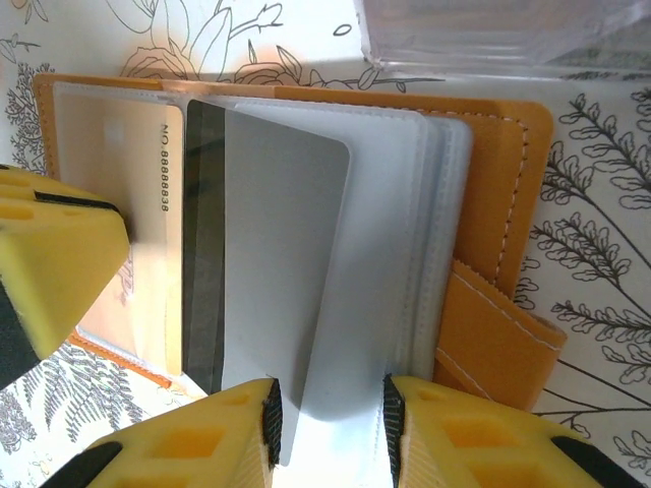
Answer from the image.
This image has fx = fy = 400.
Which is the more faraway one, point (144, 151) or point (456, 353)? Point (144, 151).
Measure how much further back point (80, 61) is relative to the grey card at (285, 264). 3.8 centimeters.
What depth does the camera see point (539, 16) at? 7.0 centimeters.
